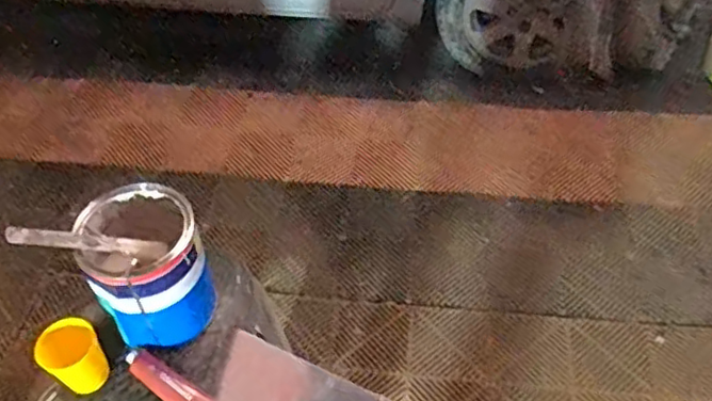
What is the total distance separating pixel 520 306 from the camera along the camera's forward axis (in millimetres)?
1769

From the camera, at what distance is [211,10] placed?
2423 mm

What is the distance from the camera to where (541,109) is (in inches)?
89.28

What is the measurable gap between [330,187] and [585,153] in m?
0.812

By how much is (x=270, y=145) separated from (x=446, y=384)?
3.242 ft

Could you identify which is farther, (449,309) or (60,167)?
(60,167)

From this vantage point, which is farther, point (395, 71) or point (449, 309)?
point (395, 71)

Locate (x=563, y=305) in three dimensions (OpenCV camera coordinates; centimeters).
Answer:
(55.2, 27.9, 176.0)

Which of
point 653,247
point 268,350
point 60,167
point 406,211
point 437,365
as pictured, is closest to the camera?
point 268,350

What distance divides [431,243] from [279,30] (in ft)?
3.378

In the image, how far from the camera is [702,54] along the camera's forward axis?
2303 mm

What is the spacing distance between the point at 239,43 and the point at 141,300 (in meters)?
1.704

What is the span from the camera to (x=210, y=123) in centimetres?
225.7

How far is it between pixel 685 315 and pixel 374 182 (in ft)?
3.126

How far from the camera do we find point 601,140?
83.43 inches

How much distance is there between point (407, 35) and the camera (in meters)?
2.292

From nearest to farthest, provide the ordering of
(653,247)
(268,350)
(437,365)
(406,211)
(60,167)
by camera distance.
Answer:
(268,350)
(437,365)
(653,247)
(406,211)
(60,167)

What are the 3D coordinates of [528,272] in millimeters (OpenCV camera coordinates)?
(480, 201, 1844)

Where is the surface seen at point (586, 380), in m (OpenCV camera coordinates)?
(0.565, 0.440, 1.619)

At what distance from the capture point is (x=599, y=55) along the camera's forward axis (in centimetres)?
217.7

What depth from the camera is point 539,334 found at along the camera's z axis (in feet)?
5.587

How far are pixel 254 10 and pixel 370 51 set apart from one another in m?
0.456

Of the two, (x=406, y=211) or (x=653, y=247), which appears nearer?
(x=653, y=247)
